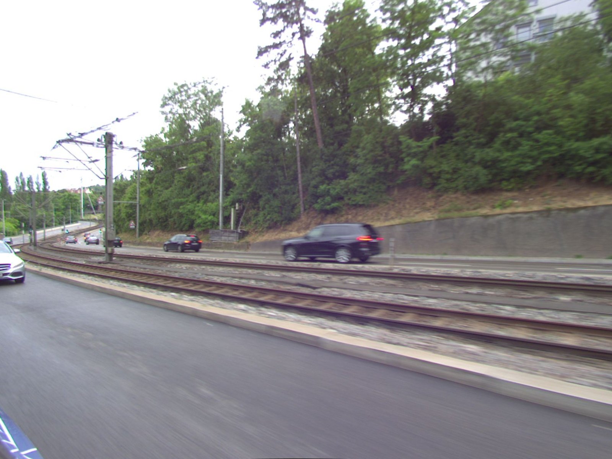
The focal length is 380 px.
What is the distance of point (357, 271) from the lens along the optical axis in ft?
46.1

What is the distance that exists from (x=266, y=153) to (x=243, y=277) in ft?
53.9

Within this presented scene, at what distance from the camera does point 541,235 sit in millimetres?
17575

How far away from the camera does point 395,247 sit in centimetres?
1343

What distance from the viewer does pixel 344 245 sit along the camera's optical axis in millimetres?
17045

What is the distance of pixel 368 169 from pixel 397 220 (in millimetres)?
4089

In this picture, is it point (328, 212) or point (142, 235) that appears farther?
point (142, 235)

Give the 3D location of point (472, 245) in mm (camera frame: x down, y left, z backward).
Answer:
(771, -8368, -19348)

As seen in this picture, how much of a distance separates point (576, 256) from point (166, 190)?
40.9 meters

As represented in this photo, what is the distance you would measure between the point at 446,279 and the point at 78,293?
10.2 meters

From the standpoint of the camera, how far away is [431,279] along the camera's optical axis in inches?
391

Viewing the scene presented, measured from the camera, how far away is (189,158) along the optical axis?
130 ft

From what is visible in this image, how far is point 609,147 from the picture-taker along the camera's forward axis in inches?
670

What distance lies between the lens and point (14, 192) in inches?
1622

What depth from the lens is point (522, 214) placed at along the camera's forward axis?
18105 mm

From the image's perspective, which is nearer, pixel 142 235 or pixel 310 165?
pixel 310 165

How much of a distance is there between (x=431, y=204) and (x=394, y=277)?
13.5m

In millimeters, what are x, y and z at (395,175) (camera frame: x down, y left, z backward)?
(-3507, -5982, -25562)

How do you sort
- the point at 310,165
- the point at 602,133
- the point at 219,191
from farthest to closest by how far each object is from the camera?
the point at 219,191 → the point at 310,165 → the point at 602,133

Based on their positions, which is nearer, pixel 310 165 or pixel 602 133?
pixel 602 133

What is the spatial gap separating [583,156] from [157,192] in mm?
42263

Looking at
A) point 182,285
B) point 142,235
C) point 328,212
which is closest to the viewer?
point 182,285

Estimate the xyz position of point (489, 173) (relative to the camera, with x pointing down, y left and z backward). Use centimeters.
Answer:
(-293, -981, -2058)
